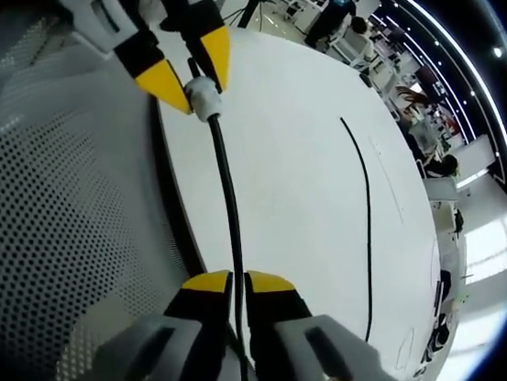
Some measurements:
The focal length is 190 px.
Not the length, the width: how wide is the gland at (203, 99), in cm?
1.9 cm
